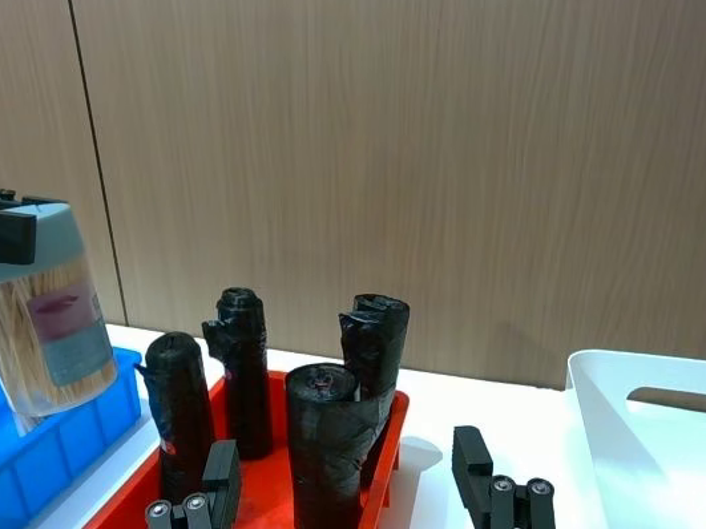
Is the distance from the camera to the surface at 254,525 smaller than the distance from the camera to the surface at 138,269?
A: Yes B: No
A

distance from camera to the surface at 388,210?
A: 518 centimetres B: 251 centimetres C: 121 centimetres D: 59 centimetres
D

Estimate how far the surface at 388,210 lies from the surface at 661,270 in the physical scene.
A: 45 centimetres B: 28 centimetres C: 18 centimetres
B

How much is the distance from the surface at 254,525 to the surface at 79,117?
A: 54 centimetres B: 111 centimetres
A

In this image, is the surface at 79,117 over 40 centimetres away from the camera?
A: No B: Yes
B

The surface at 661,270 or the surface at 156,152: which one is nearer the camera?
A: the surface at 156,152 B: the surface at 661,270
B

